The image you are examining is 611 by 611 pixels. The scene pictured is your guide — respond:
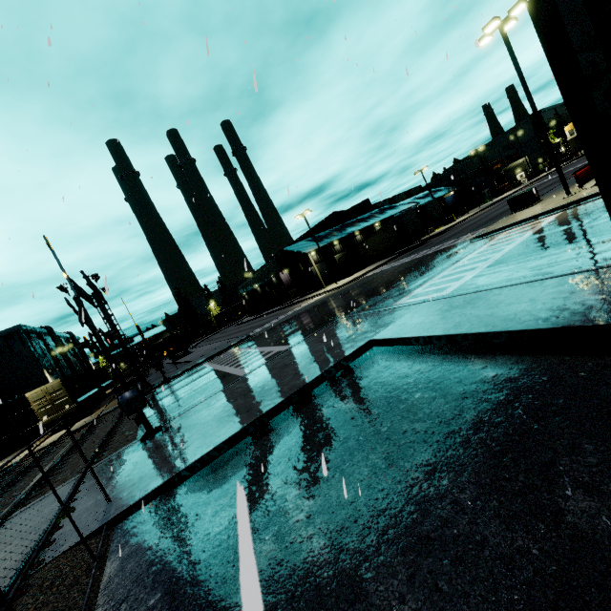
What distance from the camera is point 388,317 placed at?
33.8 feet

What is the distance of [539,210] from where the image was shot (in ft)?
56.5

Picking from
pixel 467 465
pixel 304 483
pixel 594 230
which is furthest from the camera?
pixel 594 230

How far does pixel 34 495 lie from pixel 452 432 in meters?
13.3

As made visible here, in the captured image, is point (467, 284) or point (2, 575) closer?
point (2, 575)

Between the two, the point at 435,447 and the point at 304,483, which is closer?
the point at 435,447

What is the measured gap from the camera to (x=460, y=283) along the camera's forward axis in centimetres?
1123

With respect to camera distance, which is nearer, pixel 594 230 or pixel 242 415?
pixel 242 415

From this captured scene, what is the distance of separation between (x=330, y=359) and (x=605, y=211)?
11708mm

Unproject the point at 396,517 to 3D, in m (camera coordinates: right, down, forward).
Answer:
(1.03, 2.39, 3.44)

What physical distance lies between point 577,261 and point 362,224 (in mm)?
41777

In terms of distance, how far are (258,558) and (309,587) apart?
763mm

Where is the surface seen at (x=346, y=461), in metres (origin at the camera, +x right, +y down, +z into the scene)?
(0.64, 2.46, 4.81)

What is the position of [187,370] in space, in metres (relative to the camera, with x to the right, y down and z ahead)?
(-9.88, 5.48, 25.59)

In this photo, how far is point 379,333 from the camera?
8.94m

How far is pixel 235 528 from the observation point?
13.7ft

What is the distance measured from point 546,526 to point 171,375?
28.1m

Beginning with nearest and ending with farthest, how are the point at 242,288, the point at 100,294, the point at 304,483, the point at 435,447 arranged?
the point at 435,447
the point at 304,483
the point at 100,294
the point at 242,288

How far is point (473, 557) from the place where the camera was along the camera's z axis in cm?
270

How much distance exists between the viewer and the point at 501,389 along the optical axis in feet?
15.4

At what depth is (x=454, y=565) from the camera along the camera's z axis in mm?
2707

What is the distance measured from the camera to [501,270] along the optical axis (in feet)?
33.6

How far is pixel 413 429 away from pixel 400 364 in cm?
271
